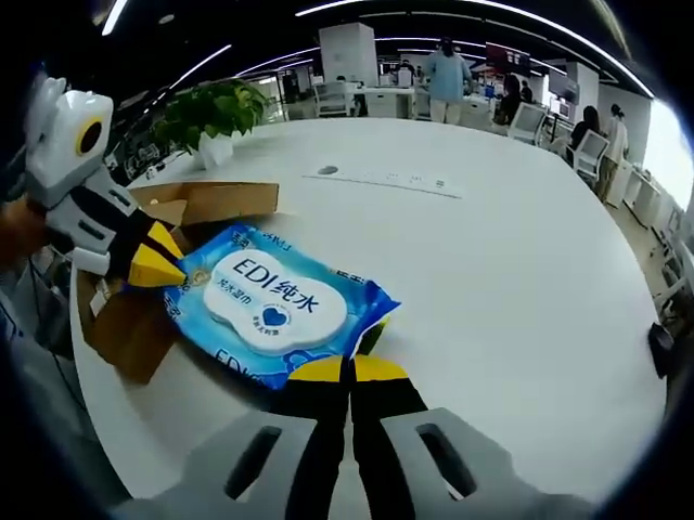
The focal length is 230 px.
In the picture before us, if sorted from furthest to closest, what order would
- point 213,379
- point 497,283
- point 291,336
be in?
point 497,283, point 213,379, point 291,336

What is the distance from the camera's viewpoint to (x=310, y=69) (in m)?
4.23

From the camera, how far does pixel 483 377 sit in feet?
0.45

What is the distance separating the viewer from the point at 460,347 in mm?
160

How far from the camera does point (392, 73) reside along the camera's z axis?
3904mm

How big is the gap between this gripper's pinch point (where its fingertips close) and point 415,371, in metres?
0.06

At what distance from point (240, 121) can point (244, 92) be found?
0.351 ft

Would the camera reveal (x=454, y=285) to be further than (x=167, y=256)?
Yes

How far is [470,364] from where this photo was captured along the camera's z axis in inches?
5.80

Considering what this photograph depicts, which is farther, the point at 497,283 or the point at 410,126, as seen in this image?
the point at 410,126

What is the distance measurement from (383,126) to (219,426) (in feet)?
2.73

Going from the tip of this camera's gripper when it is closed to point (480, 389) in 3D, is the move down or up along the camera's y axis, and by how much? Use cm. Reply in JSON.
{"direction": "down", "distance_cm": 4.7}

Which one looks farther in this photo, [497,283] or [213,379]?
[497,283]

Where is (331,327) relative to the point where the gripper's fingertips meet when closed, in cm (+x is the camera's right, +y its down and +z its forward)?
(-2.2, -1.1, 0.7)

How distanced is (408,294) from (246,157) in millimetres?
628

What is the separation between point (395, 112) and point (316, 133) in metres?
2.40

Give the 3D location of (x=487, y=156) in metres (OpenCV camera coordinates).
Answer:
(0.345, -0.247, 0.451)

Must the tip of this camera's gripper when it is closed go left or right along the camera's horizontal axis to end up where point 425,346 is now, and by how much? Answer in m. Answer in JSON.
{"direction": "right", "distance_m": 0.051}

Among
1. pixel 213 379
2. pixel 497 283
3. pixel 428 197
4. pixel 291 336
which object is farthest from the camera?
pixel 428 197

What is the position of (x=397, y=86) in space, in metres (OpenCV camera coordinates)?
(1.072, -3.706, 3.883)

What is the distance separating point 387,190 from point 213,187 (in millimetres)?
252

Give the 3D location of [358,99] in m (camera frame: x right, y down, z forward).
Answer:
(0.153, -2.352, 2.835)

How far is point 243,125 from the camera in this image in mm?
556

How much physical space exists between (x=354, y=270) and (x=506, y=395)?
188mm

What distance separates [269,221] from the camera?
0.32 m

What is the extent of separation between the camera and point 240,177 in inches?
18.76

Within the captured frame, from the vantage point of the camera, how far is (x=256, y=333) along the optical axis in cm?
12.6
